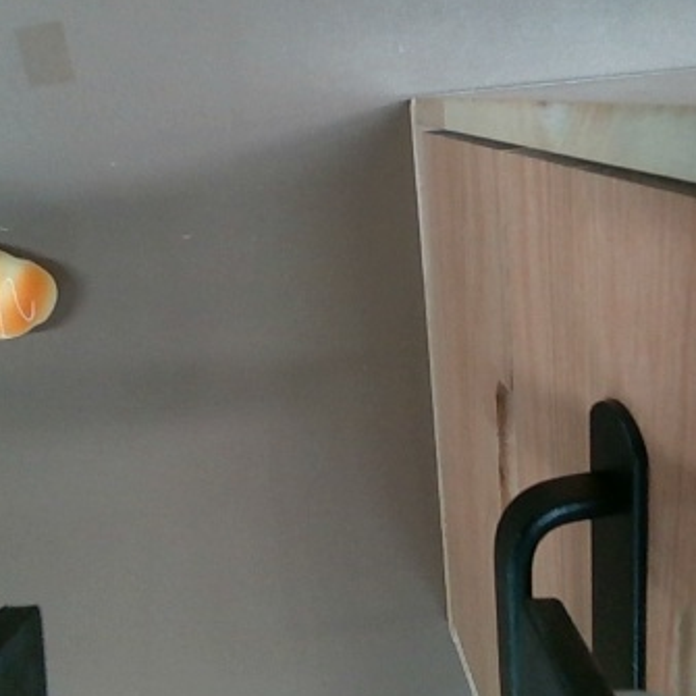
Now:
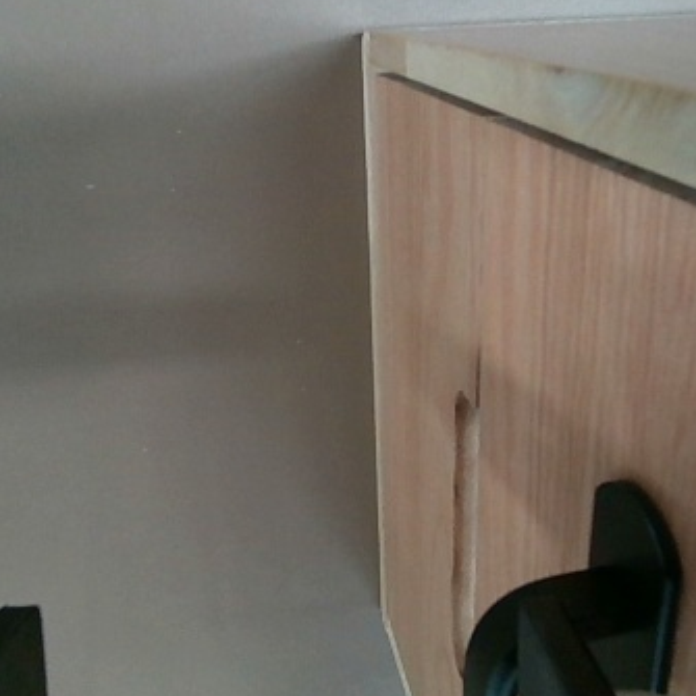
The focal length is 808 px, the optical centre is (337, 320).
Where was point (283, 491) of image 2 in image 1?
[355, 505]
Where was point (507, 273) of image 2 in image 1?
[525, 269]
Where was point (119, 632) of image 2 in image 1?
[210, 639]
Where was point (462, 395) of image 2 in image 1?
[500, 385]
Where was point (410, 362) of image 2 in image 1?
[460, 372]
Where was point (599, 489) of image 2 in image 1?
[593, 411]
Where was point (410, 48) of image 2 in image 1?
[446, 106]
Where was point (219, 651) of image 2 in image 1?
[300, 659]
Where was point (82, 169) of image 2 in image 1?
[179, 222]
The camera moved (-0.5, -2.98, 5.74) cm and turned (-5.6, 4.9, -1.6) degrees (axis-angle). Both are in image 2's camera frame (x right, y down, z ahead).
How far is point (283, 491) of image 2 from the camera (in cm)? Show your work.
In image 1: (355, 505)
Lens distortion: small
Corrected for the turn = (355, 505) rotated by (5.6, -4.9, 1.6) degrees = (282, 423)
Shift in y = 423 - 491 = -68 px
Pixels from centre = 423 - 320 = 103 px
Depth = (focal length * move down - pixels from centre * move ahead) / shift = (808 * (-2.98) - 103 * 5.74) / (-68) = (-2407.84 - 591.22) / (-68) = -2999.06 / (-68) = 44.1 cm
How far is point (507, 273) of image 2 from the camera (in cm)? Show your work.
In image 1: (525, 269)
Lens distortion: small
Corrected for the turn = (525, 269) rotated by (5.6, -4.9, 1.6) degrees = (457, 195)
Shift in y = 195 - 273 = -78 px
Pixels from centre = 195 - 320 = -125 px
Depth = (focal length * move down - pixels from centre * move ahead) / shift = (808 * (-2.98) - (-125) * 5.74) / (-78) = (-2407.84 - (-717.5)) / (-78) = -1690.34 / (-78) = 21.7 cm
